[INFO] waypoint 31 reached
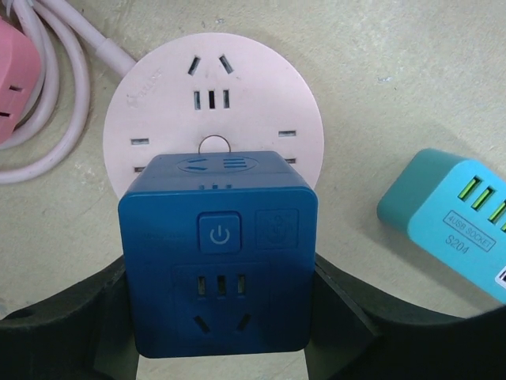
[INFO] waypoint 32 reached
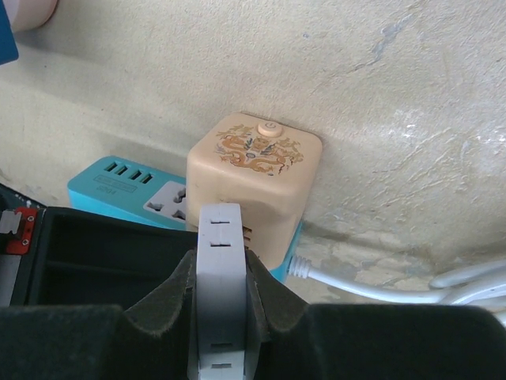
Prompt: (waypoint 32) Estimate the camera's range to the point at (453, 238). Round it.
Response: Somewhere near 20 cm.

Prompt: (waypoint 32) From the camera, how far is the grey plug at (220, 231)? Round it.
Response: It's roughly 13 cm from the lens.

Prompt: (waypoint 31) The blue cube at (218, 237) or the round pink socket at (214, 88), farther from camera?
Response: The round pink socket, it's more distant.

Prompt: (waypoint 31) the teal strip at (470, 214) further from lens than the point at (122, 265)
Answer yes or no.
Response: Yes.

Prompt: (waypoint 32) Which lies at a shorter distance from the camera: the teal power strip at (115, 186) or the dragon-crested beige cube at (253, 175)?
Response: Pretty sure it's the dragon-crested beige cube.

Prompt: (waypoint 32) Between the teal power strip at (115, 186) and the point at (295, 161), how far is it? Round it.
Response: Best guess: 12 cm.

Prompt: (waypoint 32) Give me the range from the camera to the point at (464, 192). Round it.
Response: Roughly 18 cm.

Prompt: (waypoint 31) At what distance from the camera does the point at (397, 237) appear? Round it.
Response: It's roughly 21 cm from the lens.

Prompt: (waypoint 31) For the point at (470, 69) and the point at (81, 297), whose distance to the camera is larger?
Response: The point at (470, 69) is the farther one.

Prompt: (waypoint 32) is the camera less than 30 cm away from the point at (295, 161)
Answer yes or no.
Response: Yes.

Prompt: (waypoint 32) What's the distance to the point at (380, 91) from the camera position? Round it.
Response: About 17 cm.

